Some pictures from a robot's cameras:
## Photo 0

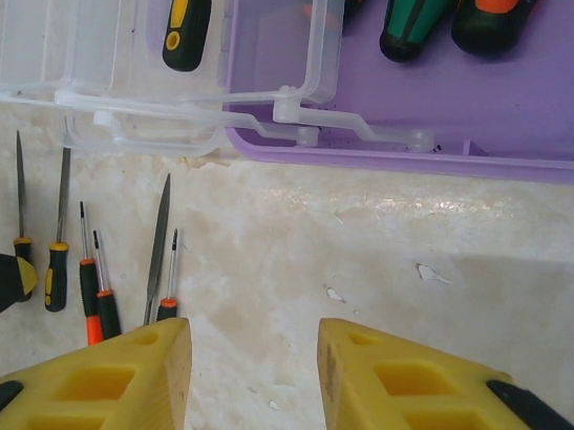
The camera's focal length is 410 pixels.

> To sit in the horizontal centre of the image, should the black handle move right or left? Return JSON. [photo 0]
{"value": "right"}
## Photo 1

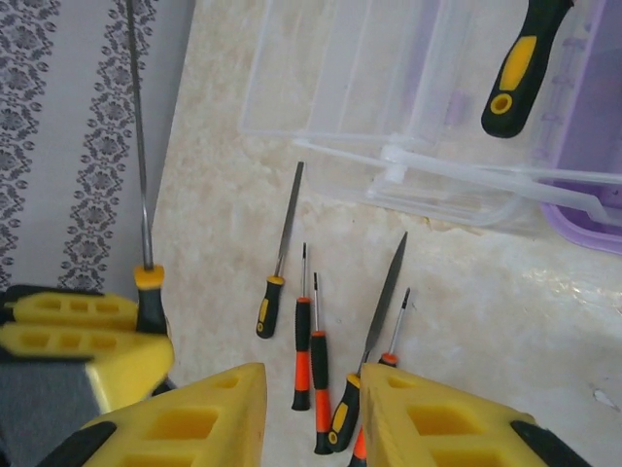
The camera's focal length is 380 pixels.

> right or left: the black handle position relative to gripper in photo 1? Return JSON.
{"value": "right"}
